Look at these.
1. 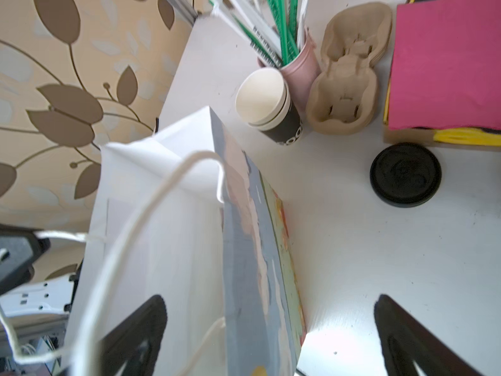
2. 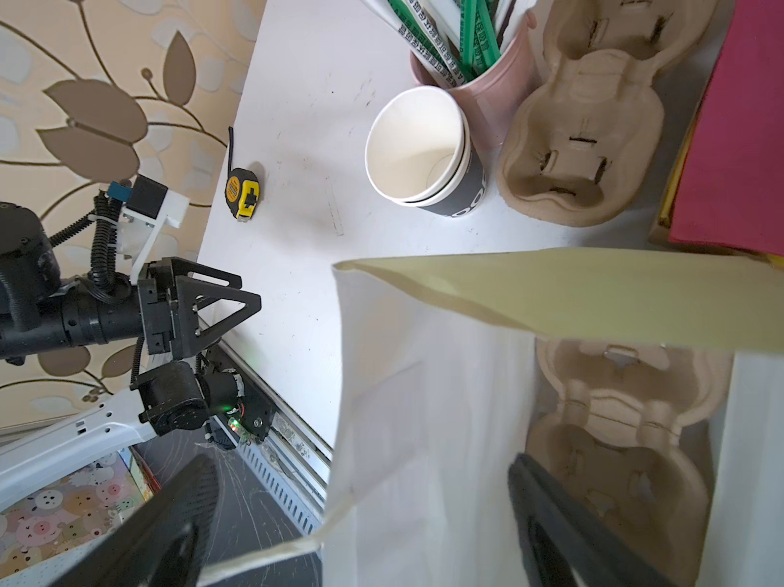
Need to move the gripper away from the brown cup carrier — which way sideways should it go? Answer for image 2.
left

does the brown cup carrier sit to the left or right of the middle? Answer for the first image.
right

